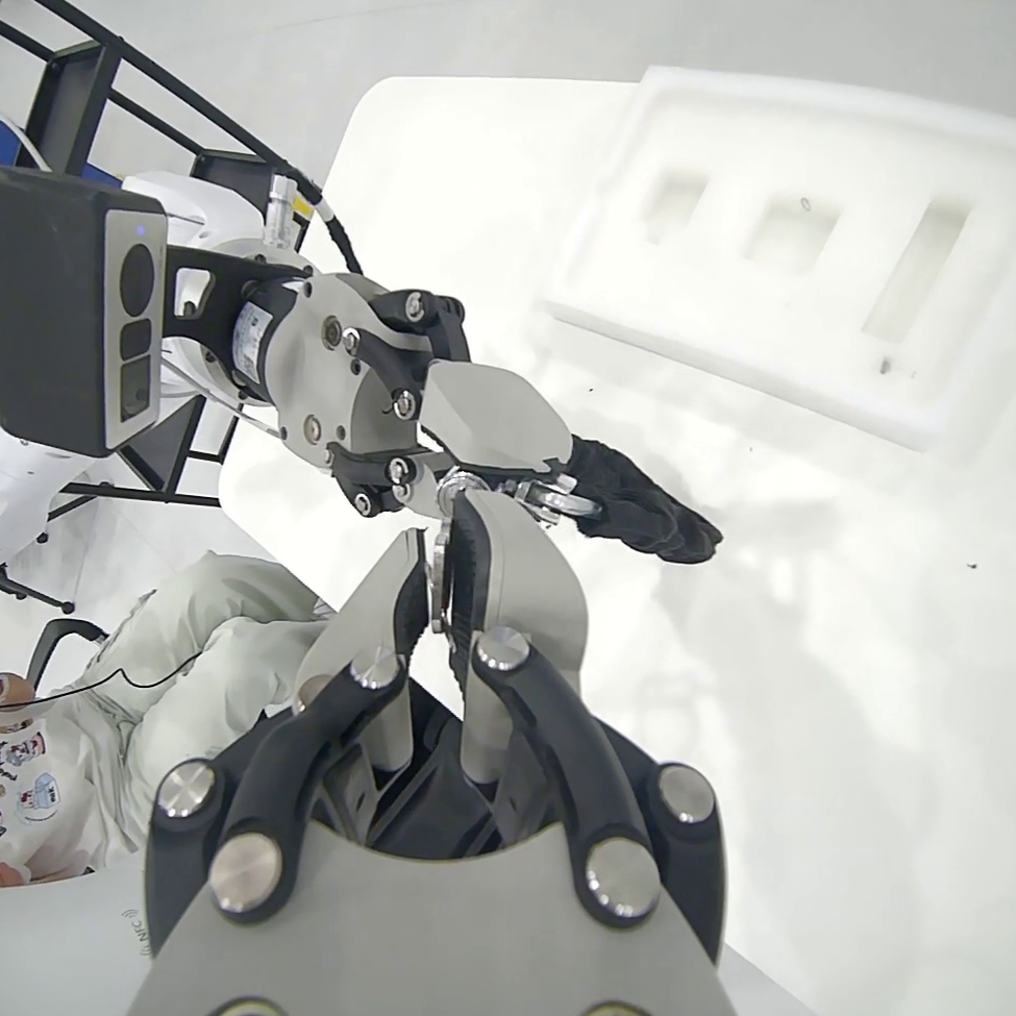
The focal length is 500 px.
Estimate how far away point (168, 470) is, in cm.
115.7
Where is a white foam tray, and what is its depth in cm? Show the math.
Location: (745, 321)
Edges: (755, 387), (864, 88)
Apparent size = sqrt((864 - 755)^2 + (387 - 88)^2) = 318 px
Actual size ≈ 21.3 cm
Depth = focal length * actual size / apparent size = 500 * 21.3 / 318 = 33.5 cm
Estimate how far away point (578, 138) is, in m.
0.440
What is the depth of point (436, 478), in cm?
18.0
